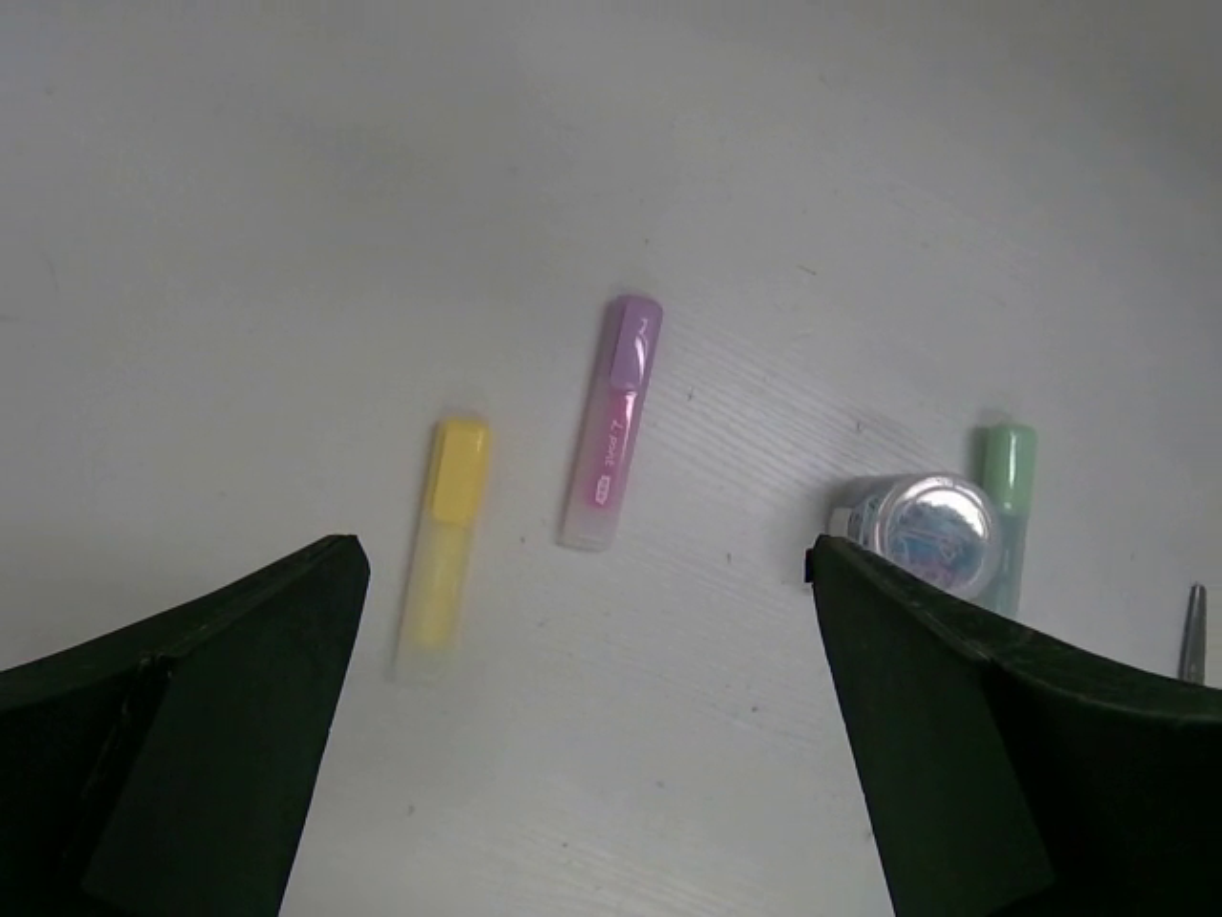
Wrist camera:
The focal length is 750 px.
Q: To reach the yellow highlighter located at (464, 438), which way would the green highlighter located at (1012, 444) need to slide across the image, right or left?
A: Left.
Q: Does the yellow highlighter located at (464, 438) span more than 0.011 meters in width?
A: Yes.
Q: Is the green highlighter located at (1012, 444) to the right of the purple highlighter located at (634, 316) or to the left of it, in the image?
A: Right.
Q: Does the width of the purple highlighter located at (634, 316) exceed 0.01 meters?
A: Yes.
